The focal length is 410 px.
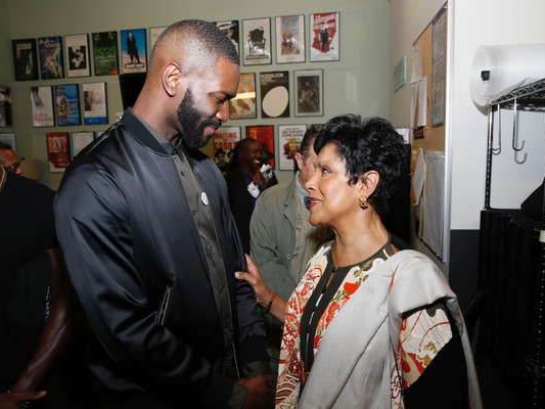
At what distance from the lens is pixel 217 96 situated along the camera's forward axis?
49.2 inches

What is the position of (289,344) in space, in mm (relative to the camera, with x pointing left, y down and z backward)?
(-61, 483, -1416)

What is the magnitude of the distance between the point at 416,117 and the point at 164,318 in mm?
2346

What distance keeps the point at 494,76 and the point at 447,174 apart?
53 cm

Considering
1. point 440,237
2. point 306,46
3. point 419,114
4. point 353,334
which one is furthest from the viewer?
point 306,46

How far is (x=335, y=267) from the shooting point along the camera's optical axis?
4.56 ft

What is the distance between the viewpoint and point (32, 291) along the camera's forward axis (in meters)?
1.50

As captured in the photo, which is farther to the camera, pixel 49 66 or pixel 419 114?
pixel 49 66

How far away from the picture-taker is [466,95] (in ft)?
6.57

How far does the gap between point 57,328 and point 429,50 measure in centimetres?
238

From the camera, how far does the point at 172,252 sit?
1.14m

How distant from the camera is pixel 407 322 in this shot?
1051 millimetres

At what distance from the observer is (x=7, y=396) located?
4.48ft

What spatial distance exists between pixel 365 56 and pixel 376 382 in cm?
396

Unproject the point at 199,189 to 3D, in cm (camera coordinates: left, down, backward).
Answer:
(24, -5, -136)

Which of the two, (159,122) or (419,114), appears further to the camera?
(419,114)

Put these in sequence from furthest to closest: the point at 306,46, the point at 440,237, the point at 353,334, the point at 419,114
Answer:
1. the point at 306,46
2. the point at 419,114
3. the point at 440,237
4. the point at 353,334

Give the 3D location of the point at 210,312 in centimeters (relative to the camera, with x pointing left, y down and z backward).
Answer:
(19, 32, -123)

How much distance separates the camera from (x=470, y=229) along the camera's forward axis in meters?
2.06

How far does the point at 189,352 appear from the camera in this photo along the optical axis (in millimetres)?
1128

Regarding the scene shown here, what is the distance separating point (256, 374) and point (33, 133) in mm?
5123

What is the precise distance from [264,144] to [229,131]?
53 cm
